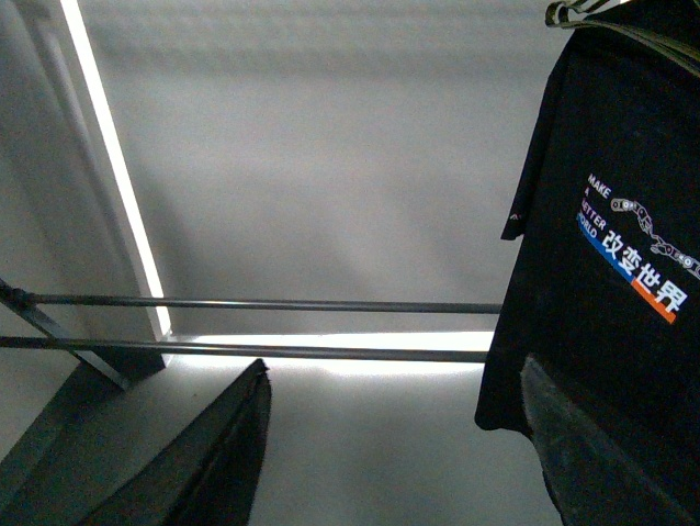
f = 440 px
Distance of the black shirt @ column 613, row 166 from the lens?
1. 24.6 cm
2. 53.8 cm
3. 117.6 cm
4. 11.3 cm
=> 2. 53.8 cm
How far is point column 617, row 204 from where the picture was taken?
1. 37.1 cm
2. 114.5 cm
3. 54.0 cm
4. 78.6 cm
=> 3. 54.0 cm
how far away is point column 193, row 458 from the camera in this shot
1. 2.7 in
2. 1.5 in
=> 1. 2.7 in
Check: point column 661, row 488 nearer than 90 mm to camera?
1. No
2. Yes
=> 2. Yes
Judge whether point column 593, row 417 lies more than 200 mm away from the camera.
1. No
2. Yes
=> 1. No
